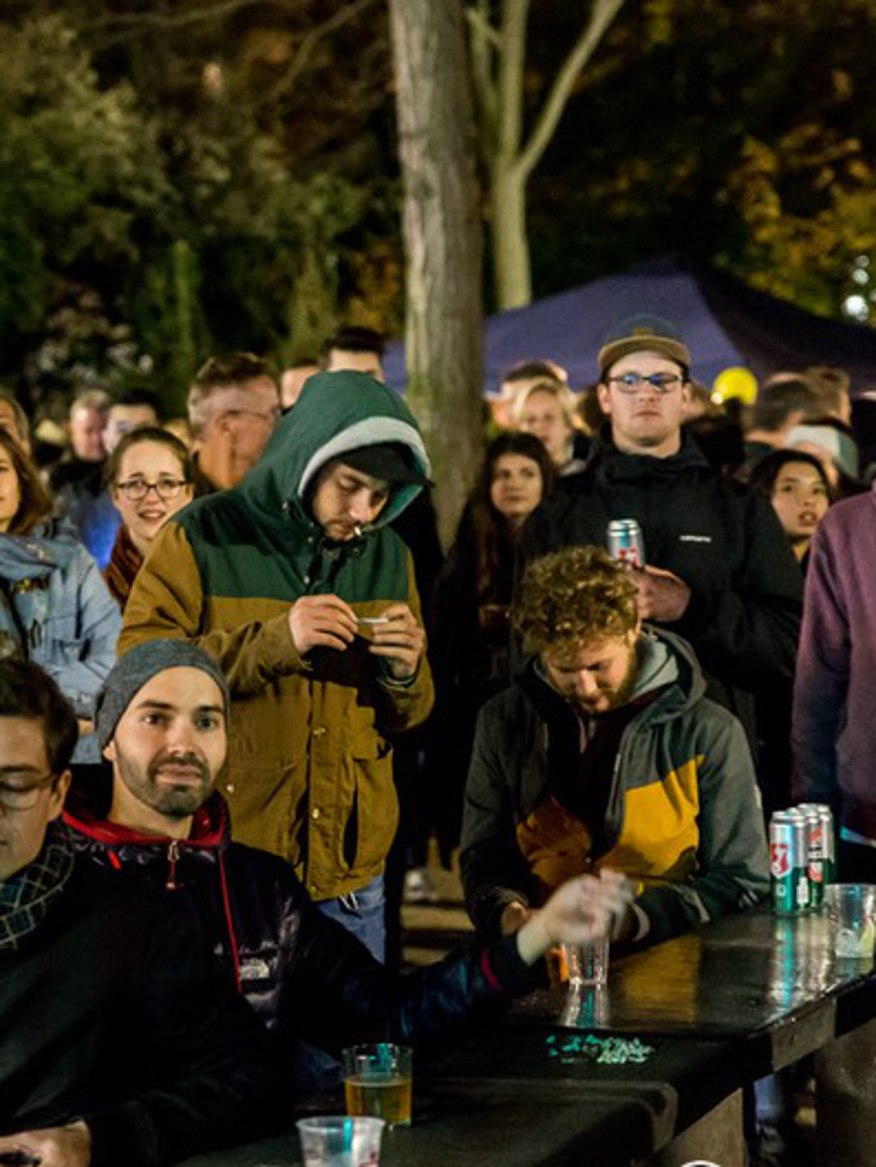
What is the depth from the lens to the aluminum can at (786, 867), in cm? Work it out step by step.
Edge pixels: (787, 809), (791, 914)
Physical size across the line of sight ≈ 25.9 cm
Size in pixels = √((791 − 787)² + (914 − 809)²) = 105 px
Focal length ≈ 2520 px
Distance from the camera = focal length × physical size / size in pixels = 2520 × 25.9 / 105 = 621.6 cm
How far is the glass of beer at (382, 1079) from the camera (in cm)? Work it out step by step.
Edge pixels: (387, 1042), (387, 1125)
Physical size across the line of sight ≈ 13.6 cm
Size in pixels = 1125 − 1042 = 83 px
Distance from the camera = focal length × physical size / size in pixels = 2520 × 13.6 / 83 = 412.9 cm
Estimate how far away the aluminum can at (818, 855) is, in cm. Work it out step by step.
Edge pixels: (806, 802), (820, 906)
Physical size across the line of sight ≈ 25.9 cm
Size in pixels = √((820 − 806)² + (906 − 802)²) = 105 px
Distance from the camera = focal length × physical size / size in pixels = 2520 × 25.9 / 105 = 621.6 cm
